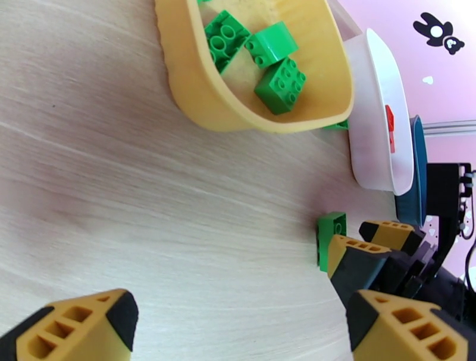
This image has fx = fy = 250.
- Checking alignment with the yellow tub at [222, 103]: does the arm go left or right?
- In the photo, the yellow tub is found to the left of the gripper.
- Give the two-axis move, ignoring depth, that centers the gripper on the green brick at [279, 86]. Report lengths in cm.
- To face the green brick at [279, 86] head-on, the hand should translate 3.1 centimetres to the right and 6.8 centimetres up.
- Tell me how far into the scene the green brick at [279, 86] sits, measured from the camera. Report lengths in cm.
- The distance from the camera to the green brick at [279, 86] is 19.2 centimetres.
- How far is the yellow tub beyond where the jaws currently end, along the gripper axis in cm?
- The approach depth from the fingertips to the yellow tub is about 6.4 centimetres.
- up or down, end-effector frame, gripper line to the yellow tub, how far
Report lengths in cm.
- In the wrist camera image, the vertical offset of the yellow tub from the gripper's pointing line is 6.6 centimetres up.
